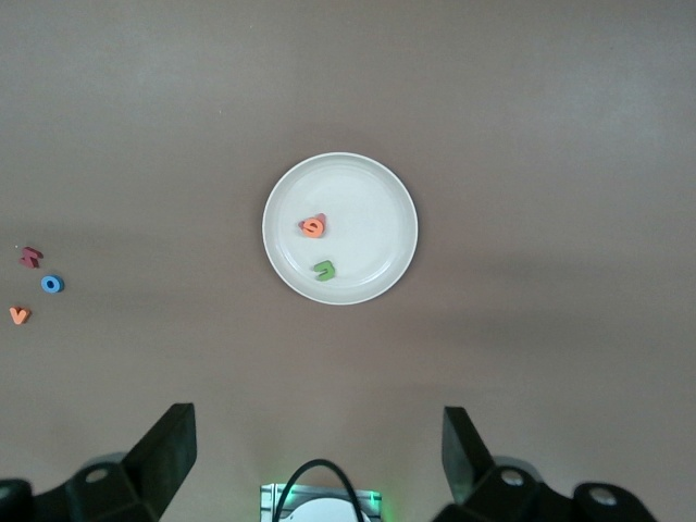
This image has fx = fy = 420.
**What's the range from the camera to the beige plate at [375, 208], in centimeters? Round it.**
55 centimeters

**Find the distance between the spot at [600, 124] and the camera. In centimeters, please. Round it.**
52 centimeters

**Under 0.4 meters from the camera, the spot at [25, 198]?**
No

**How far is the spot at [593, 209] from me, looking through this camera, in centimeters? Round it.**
55 centimeters

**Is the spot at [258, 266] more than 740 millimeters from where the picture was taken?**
No

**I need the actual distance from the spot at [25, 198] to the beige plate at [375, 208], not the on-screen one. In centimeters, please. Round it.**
47 centimeters

